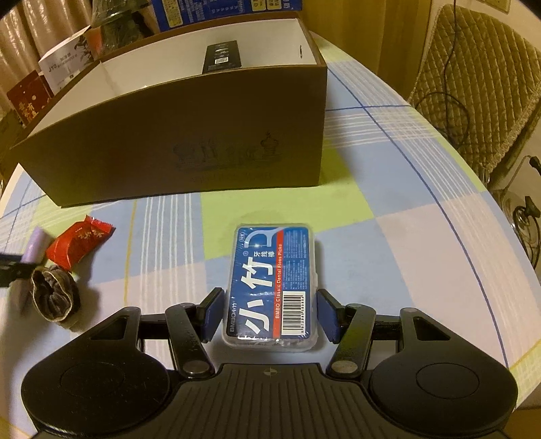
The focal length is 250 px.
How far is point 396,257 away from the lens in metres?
0.183

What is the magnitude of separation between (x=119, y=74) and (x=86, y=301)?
377 mm

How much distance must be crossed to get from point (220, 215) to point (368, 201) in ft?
0.437

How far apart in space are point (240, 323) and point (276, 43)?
371 millimetres

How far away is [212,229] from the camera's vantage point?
21.3cm

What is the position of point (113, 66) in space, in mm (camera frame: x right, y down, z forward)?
(-270, -289, 300)

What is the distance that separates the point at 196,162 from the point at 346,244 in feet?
0.465

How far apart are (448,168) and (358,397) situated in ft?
0.933

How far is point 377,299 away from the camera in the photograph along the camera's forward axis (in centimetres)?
16.8

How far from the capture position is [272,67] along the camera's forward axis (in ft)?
0.429

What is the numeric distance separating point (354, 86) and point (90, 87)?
0.426 m

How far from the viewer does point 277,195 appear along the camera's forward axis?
22.6 cm

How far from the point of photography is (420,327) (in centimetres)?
7.5

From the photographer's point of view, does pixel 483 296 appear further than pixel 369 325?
Yes

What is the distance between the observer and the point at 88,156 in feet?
0.606

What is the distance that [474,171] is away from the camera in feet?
1.736

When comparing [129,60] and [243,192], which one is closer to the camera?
[243,192]

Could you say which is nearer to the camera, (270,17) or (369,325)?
(369,325)

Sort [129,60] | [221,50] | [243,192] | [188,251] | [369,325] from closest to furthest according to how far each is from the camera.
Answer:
1. [369,325]
2. [188,251]
3. [243,192]
4. [221,50]
5. [129,60]

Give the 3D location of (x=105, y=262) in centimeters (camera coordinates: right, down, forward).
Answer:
(-15.8, 2.8, 20.5)

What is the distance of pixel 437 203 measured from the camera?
0.675ft

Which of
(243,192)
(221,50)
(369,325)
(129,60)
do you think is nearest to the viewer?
(369,325)

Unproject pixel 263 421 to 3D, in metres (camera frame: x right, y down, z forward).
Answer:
(-0.001, 0.037, 0.040)
